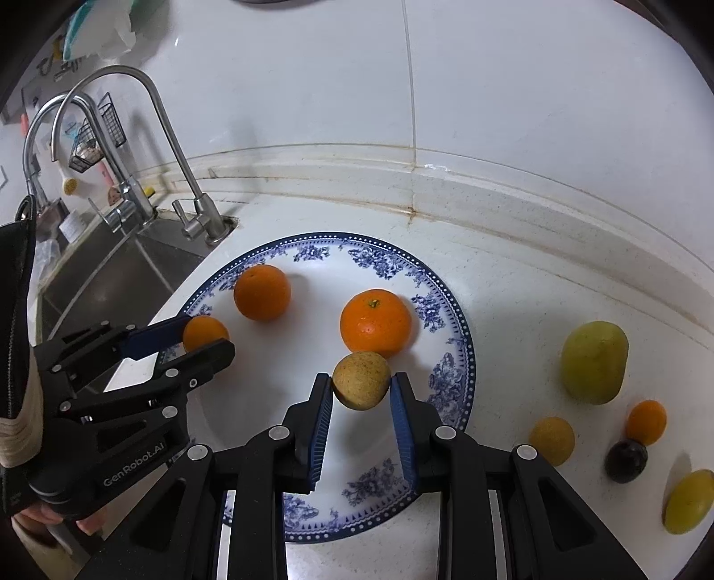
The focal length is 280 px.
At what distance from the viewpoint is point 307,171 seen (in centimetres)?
27.1

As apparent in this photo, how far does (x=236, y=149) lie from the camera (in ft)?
0.98

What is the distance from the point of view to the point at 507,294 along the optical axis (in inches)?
7.18

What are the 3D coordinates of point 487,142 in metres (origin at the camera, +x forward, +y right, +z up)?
(0.176, 0.102, 0.133)

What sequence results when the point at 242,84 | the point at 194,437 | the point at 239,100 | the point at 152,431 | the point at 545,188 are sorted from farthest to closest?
the point at 239,100, the point at 242,84, the point at 545,188, the point at 194,437, the point at 152,431

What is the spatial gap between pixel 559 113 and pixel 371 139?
0.556 ft

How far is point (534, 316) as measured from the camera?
16.7 centimetres

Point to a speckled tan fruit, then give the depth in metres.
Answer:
[361,379], 0.113 metres

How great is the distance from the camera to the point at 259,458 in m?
0.06

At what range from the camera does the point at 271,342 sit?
0.18m

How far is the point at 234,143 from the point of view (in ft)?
0.96

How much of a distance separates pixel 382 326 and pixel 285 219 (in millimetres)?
192

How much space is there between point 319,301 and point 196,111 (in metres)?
0.35

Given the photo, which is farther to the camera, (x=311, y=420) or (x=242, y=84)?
(x=242, y=84)

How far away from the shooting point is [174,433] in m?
0.08

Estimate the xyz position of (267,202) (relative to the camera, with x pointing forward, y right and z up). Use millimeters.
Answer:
(308, -114, 129)

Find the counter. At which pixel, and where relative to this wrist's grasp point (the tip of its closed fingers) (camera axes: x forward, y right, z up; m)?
(512, 285), offset (0.057, 0.114, 0.053)

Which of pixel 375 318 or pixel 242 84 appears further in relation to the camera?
pixel 242 84

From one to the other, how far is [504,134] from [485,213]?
2.92 inches
